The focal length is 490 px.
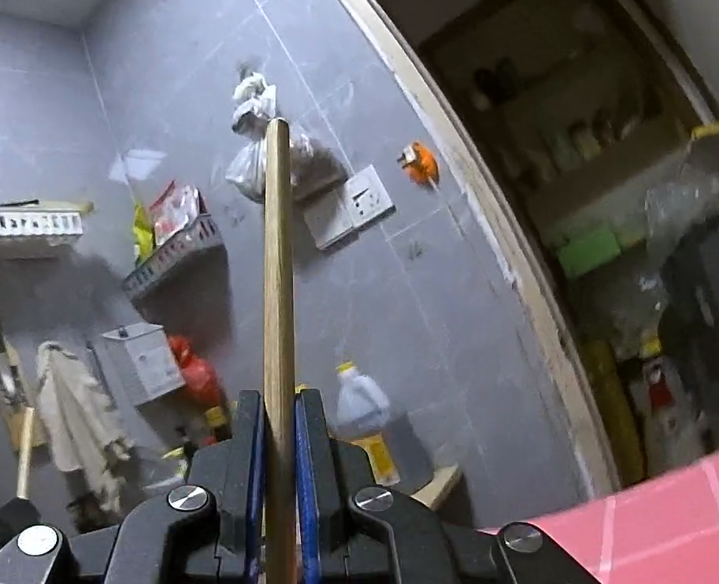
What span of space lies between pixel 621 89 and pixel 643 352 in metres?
1.052

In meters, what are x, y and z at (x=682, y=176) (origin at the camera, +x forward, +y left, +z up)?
(1.071, -0.891, 0.294)

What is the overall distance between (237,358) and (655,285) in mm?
1591

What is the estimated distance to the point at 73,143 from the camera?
1064mm

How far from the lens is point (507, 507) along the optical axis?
30.84 inches

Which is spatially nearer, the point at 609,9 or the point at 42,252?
the point at 42,252

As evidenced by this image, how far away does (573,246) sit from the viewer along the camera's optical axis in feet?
5.827

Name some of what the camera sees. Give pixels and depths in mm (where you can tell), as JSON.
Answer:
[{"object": "darker chopstick", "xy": [276, 265]}, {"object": "hanging plastic bag", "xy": [253, 146], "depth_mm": 867}]

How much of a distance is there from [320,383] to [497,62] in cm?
169.8

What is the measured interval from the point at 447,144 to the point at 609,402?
126.9 cm

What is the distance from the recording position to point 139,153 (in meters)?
1.131

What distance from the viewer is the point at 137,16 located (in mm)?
1112

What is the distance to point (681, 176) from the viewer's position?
3.590 feet

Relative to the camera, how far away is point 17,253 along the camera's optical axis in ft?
2.573

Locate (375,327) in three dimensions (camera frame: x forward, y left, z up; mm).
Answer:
(876, -29, -64)

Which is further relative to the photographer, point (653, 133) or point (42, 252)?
point (653, 133)

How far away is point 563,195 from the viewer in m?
1.873

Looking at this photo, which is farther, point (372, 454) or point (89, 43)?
point (89, 43)
